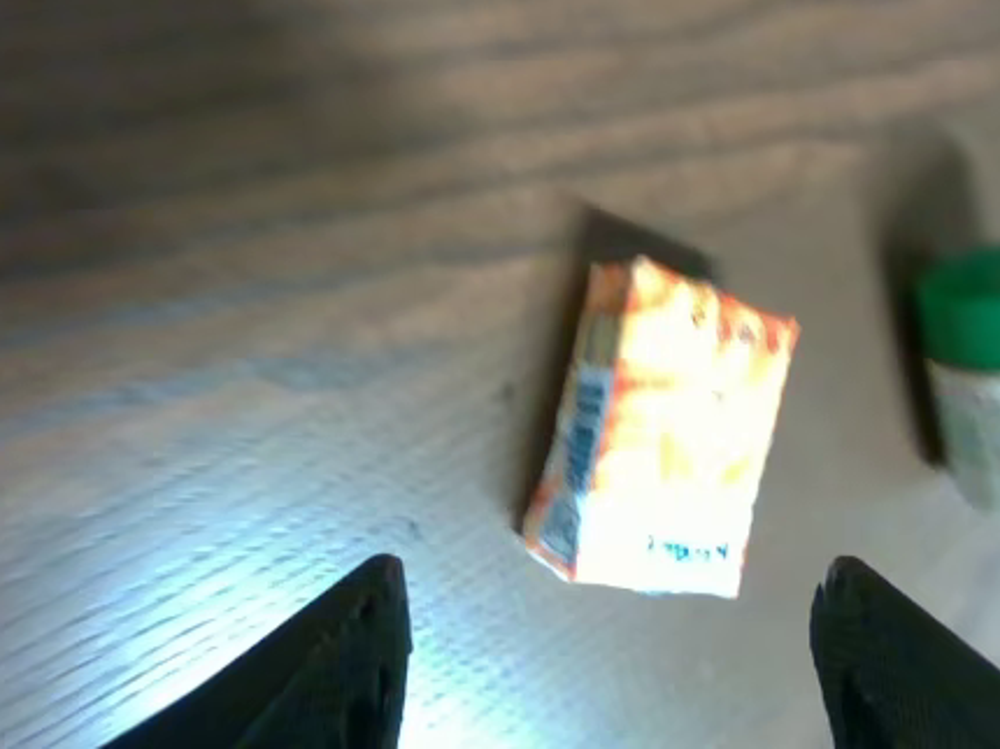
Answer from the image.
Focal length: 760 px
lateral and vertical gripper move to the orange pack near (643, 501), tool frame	right: 0.9 cm, then down: 4.0 cm
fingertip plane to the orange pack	6.9 cm
